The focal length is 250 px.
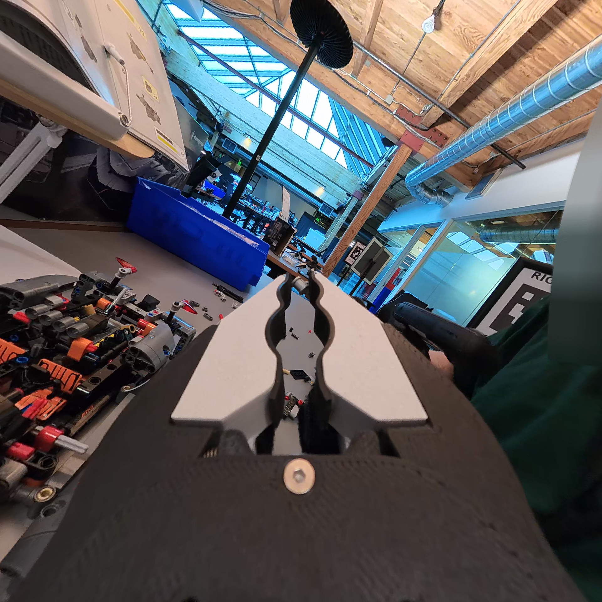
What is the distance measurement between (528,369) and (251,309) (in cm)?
35.7

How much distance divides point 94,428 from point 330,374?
0.597 ft

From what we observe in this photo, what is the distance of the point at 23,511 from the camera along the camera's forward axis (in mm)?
119

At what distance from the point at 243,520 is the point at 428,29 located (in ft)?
12.735

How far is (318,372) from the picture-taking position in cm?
7.6

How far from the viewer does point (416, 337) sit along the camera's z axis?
27.8cm

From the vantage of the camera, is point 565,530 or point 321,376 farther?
point 565,530

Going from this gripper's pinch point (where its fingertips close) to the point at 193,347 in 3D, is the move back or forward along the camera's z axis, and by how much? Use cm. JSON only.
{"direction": "back", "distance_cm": 6.7}

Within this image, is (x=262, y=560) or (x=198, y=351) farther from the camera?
(x=198, y=351)

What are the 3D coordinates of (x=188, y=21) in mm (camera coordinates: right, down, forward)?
(-2102, -5233, 4723)

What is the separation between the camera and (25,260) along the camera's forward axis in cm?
26.1

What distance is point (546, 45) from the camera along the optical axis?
2263 millimetres

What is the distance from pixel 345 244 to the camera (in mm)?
4217

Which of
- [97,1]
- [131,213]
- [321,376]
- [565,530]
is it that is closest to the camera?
[321,376]

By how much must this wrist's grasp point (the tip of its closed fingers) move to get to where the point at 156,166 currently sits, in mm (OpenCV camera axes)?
(-302, -264, 376)

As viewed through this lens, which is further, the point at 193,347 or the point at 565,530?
the point at 565,530

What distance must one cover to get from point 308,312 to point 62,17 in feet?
2.088

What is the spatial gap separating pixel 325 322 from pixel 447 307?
4.225 meters

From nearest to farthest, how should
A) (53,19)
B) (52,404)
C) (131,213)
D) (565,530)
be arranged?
(52,404), (53,19), (565,530), (131,213)

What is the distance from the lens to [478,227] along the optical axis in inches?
148.17

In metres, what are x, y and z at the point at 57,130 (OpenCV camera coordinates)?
(-0.212, -0.148, 0.220)

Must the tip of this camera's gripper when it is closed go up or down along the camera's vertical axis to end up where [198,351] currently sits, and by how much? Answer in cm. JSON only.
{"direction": "down", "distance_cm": 3.2}

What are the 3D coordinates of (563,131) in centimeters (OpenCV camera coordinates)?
(283.9, -182.7, 272.7)

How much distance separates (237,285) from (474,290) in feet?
12.661

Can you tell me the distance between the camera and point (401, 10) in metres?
2.727

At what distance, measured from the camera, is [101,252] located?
0.372m

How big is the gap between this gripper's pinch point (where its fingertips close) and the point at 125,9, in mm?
403
